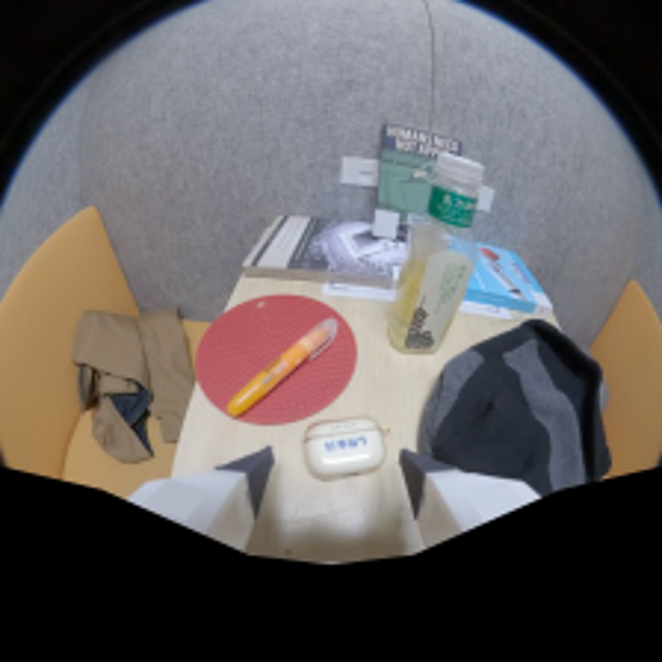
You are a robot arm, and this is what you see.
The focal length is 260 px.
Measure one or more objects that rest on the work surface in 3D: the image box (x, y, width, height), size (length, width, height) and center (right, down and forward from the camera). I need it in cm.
1. white earbud case: [304, 417, 80, 62], [5.8, 4.3, 2.5], [1.1, 9.3, 18.4] cm

